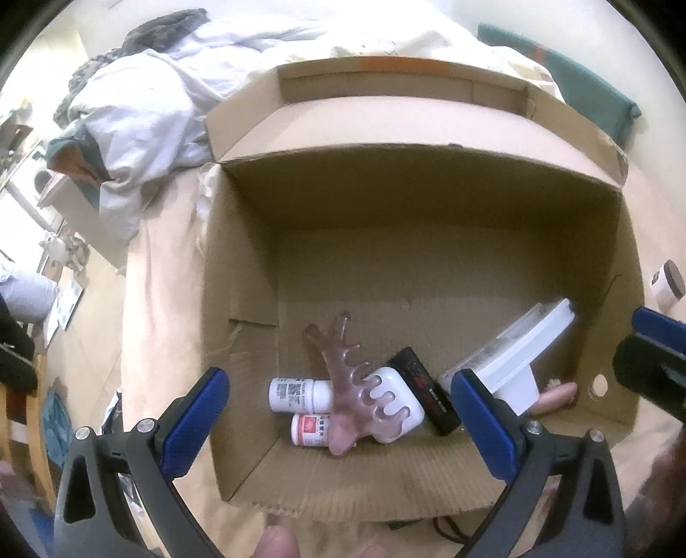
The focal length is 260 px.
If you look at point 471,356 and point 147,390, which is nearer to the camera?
point 471,356

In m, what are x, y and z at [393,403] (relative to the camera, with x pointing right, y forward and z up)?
(0.039, 0.179, -0.081)

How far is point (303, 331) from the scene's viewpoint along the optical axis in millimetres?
210

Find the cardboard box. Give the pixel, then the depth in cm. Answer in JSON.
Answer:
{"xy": [428, 197], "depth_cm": 16.3}

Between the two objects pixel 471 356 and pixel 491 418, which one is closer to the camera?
pixel 491 418

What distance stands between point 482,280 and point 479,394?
5.65 inches

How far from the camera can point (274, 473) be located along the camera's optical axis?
0.135 meters

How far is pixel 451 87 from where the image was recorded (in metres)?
0.208

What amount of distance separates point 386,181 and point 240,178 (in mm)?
85

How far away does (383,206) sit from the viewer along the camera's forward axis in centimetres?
17.9

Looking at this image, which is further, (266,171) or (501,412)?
(266,171)

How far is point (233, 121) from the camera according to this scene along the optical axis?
137 mm

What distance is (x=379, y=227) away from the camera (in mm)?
217

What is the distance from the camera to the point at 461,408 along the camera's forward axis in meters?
0.095

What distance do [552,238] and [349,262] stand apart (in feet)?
0.681

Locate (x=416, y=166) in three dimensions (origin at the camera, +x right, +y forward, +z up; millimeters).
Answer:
(42, 128, 68)

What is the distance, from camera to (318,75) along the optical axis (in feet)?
0.695

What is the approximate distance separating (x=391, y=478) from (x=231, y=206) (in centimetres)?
18.6
